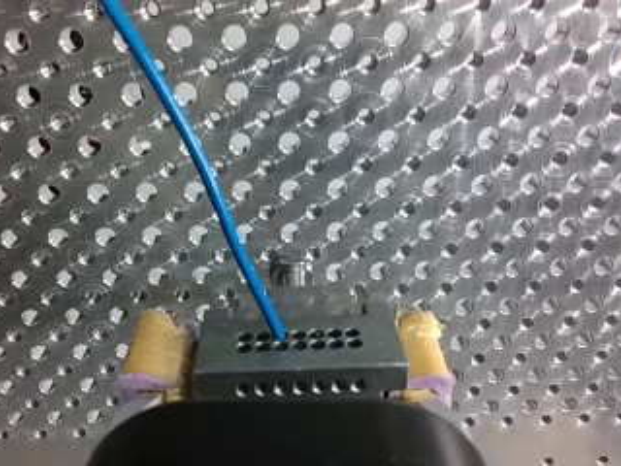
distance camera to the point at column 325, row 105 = 220mm
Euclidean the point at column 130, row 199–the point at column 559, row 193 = 172mm
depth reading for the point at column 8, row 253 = 236mm
